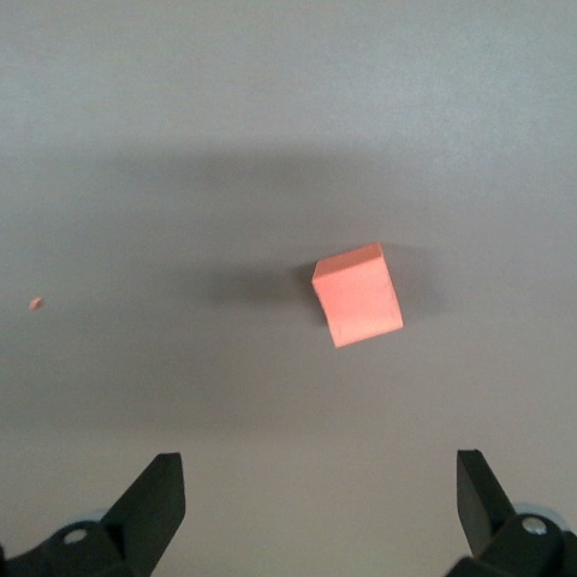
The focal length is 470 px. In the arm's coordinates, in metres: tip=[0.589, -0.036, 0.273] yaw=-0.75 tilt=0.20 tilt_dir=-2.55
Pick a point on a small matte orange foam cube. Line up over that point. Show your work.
Small matte orange foam cube: at (352, 281)
Spot straight below the gripper: (347, 279)
Gap right in the picture: about 0.004 m
Gap up in the picture: about -0.002 m
Picture right, in the arm's axes = (cos(yaw), sin(yaw)) = (cos(-0.75), sin(-0.75)) = (0.732, -0.682)
Picture up, in the arm's axes = (-sin(yaw), cos(yaw)) = (0.682, 0.732)
Move = gap right * picture right + gap up * picture up = 0.004 * (0.732, -0.682) + (-0.002) * (0.682, 0.732) = (0.002, -0.004) m
Target = tip + move = (0.589, -0.036) + (0.002, -0.004) = (0.591, -0.040) m
Distance to move = sqrt(0.002^2 + (-0.004)^2) = 0.004 m
Already lined up (within 0.02 m)? 0.004 < 0.02, so yes
